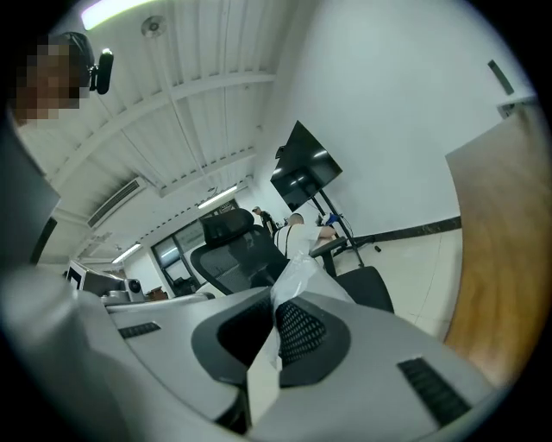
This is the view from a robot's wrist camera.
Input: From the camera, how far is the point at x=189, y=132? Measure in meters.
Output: Roughly 1.524 m from the viewpoint.
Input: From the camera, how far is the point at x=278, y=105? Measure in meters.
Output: Roughly 1.565 m from the viewpoint.
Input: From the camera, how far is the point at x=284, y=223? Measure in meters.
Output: Roughly 3.557 m from the viewpoint.
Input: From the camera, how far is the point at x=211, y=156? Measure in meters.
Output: Roughly 2.291 m from the viewpoint.
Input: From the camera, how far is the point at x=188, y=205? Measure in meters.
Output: Roughly 3.220 m from the viewpoint.
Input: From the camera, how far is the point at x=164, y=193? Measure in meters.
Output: Roughly 2.082 m from the viewpoint.
